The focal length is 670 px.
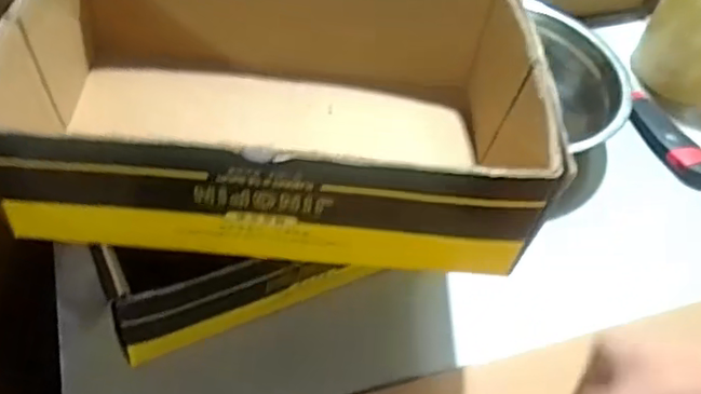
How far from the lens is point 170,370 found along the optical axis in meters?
0.509

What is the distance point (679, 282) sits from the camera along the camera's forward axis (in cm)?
64.3

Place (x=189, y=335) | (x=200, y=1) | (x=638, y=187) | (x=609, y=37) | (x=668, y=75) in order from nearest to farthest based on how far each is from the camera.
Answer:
(x=189, y=335) < (x=200, y=1) < (x=638, y=187) < (x=668, y=75) < (x=609, y=37)

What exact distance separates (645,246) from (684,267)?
38mm

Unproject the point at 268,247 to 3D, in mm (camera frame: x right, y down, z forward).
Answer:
(-56, 34, 447)

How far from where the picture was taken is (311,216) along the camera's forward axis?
1.395ft

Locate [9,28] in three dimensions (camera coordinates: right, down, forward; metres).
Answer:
(-0.223, -0.110, 0.422)

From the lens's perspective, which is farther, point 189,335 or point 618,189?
point 618,189

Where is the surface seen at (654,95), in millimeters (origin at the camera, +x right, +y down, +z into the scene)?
(355, -119, 815)

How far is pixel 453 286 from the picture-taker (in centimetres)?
62.5

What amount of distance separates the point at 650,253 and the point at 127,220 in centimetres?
49.6

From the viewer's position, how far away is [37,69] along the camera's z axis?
0.460 meters

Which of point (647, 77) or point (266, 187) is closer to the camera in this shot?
point (266, 187)

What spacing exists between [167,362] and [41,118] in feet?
0.680

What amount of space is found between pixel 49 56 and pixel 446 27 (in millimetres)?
317

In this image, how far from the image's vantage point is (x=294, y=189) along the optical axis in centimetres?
40.6

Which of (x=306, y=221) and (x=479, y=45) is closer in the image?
(x=306, y=221)

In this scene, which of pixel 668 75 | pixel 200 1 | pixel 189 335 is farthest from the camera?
pixel 668 75

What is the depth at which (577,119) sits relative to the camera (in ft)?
2.366

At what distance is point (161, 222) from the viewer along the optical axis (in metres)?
0.436

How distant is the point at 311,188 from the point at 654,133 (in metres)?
0.483

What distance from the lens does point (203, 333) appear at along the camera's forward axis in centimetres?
50.4

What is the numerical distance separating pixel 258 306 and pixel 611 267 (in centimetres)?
35.6
